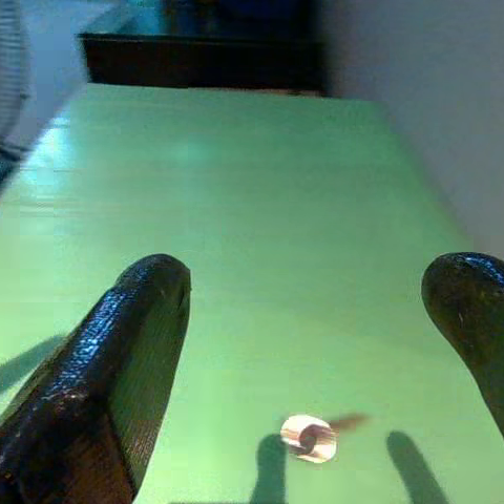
Input: Would a ruler show the keys as wider than 1.2 cm? Answer yes or no.
Output: Yes
Input: Please tell me the depth of the keys as seen from the camera.
Output: 24.2 cm
